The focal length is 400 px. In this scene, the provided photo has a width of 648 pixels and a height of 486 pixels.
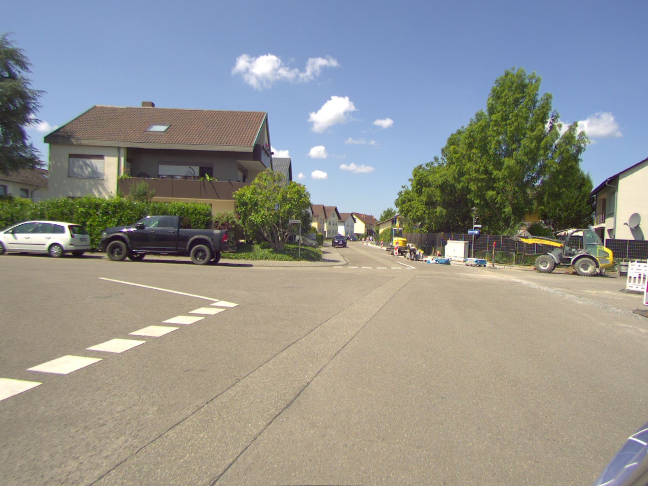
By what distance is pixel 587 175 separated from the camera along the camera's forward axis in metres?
39.1

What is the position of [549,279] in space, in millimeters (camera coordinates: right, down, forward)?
(9140, 1423, 16423)

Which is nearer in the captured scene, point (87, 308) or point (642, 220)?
point (87, 308)

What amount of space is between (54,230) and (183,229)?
6.45 m

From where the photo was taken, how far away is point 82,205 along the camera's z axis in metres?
21.1

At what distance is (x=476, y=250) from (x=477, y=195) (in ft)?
13.4

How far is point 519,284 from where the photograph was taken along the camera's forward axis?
45.7ft

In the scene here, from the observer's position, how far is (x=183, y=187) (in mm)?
26195

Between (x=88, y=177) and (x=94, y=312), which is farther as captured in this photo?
(x=88, y=177)

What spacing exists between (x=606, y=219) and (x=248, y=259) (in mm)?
35338

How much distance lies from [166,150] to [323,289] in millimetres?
22051

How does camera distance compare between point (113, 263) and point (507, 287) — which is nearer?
point (507, 287)

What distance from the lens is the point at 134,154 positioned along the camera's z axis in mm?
27950

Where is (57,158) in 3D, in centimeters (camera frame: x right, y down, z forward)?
(-1795, -551, 2679)

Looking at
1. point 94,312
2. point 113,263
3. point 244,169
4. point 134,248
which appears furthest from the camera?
point 244,169

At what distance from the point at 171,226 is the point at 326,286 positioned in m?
9.34

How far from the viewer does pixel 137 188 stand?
74.2 feet

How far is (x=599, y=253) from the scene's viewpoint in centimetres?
2135

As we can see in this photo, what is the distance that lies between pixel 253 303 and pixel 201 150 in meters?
22.5

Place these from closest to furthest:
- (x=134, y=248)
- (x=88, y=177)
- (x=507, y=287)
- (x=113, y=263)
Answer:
(x=507, y=287), (x=113, y=263), (x=134, y=248), (x=88, y=177)

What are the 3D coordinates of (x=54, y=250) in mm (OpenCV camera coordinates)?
(-12065, 334, 17836)

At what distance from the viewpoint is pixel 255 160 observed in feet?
93.0

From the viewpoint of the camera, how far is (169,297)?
834 cm
